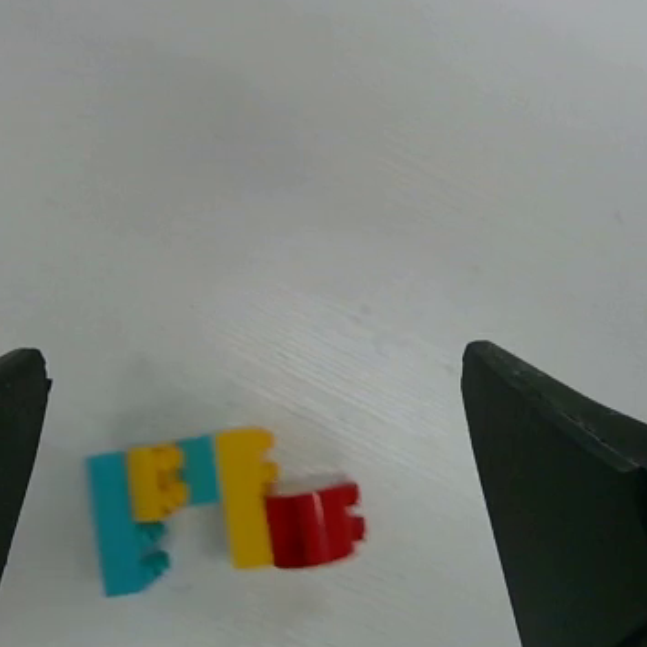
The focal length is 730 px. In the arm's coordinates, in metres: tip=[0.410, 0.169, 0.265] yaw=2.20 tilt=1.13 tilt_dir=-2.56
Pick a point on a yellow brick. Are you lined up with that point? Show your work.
Yellow brick: pixel (247, 472)
Spot straight below the gripper: (225, 418)
Offset right in the picture ≈ 0.010 m
Offset up in the picture ≈ -0.027 m
Picture right, in the arm's axes = (cos(yaw), sin(yaw)) = (cos(2.20), sin(2.20)) = (-0.589, 0.808)
Picture up, in the arm's axes = (-sin(yaw), cos(yaw)) = (-0.808, -0.589)
Move = offset right × picture right + offset up × picture up = 0.010 × (-0.589, 0.808) + (-0.027) × (-0.808, -0.589) = (0.016, 0.024) m
New position = tip + move = (0.410, 0.169) + (0.016, 0.024) = (0.426, 0.193) m
Distance to move = √(0.016² + 0.024²) = 0.029 m
Lined up (within 0.02 m)? 0.029 ≥ 0.02, so no
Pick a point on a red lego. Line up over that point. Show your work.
Red lego: pixel (317, 530)
Spot straight below the gripper: (225, 418)
Offset right in the picture ≈ 0.040 m
Offset up in the picture ≈ -0.052 m
Picture right, in the arm's axes = (cos(yaw), sin(yaw)) = (cos(2.20), sin(2.20)) = (-0.589, 0.808)
Picture up, in the arm's axes = (-sin(yaw), cos(yaw)) = (-0.808, -0.589)
Move = offset right × picture right + offset up × picture up = 0.040 × (-0.589, 0.808) + (-0.052) × (-0.808, -0.589) = (0.018, 0.063) m
New position = tip + move = (0.410, 0.169) + (0.018, 0.063) = (0.428, 0.232) m
Distance to move = √(0.018² + 0.063²) = 0.066 m
Lined up before moving (within 0.02 m)? 0.066 ≥ 0.02, so no
